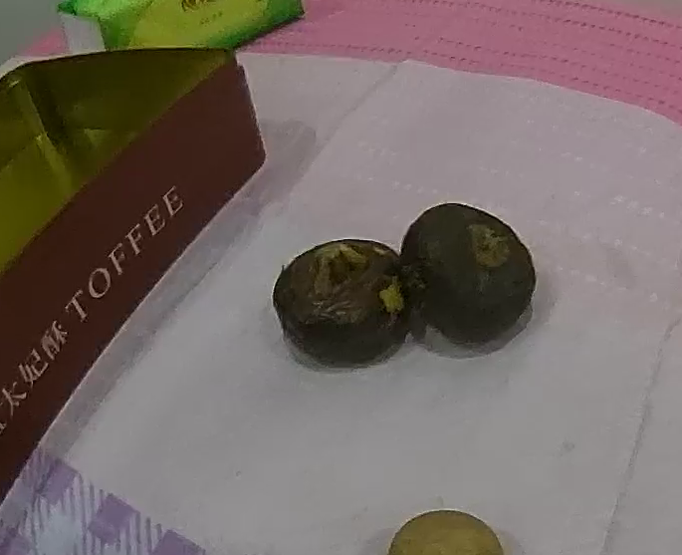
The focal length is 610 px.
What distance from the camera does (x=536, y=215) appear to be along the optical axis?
0.211 metres

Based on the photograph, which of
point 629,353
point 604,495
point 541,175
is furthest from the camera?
point 541,175

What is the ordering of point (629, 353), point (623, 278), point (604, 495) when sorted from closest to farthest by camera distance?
point (604, 495), point (629, 353), point (623, 278)

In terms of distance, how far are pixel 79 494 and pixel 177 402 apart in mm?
41

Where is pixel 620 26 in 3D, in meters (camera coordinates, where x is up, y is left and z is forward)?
(0.162, -0.160, 0.327)

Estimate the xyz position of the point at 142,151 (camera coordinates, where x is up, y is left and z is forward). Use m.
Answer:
(0.045, 0.068, 0.200)

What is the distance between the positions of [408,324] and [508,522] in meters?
0.065

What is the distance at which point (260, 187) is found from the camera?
0.250m

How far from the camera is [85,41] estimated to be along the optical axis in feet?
1.114

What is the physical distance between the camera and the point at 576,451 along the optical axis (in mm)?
144

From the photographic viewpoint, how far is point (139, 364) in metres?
0.194

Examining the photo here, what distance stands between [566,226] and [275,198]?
0.110m

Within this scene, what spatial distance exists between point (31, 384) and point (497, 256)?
145mm

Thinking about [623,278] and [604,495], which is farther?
[623,278]

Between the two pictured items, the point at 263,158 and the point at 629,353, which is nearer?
the point at 629,353

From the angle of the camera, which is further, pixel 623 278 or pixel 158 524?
pixel 623 278

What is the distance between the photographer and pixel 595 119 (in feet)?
0.828

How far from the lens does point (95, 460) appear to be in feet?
0.556

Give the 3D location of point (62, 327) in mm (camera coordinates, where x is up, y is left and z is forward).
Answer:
(-12, 90, 183)

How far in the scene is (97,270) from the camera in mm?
193

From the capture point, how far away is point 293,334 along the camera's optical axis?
17.4 cm

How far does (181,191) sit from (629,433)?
6.77 inches

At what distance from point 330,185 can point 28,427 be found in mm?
141
